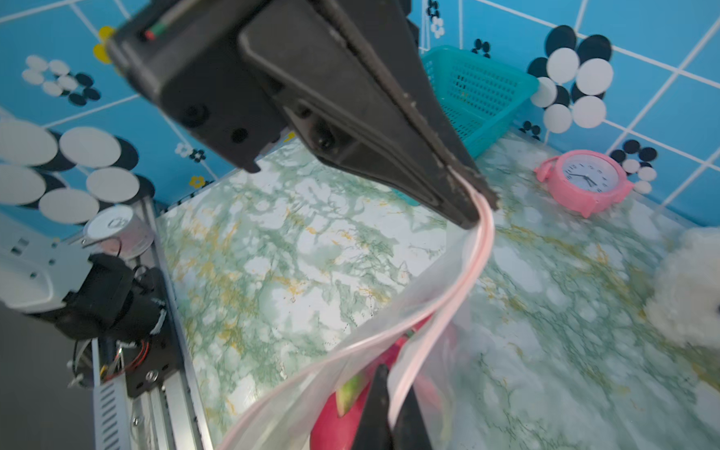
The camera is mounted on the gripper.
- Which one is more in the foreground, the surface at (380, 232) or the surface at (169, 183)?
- It looks like the surface at (380, 232) is nearer.
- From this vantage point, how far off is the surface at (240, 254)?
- That's 50.1 cm.
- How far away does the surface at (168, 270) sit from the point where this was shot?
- Roughly 51.0 cm.
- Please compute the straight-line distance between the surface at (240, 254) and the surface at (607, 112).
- Estimated: 67.1 cm.
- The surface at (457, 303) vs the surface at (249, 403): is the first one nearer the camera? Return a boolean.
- true
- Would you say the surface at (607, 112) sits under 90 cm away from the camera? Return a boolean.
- true
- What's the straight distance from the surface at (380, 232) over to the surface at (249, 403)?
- My estimate is 29.5 cm.
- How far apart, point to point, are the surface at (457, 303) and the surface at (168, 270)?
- Just about 56.2 cm.
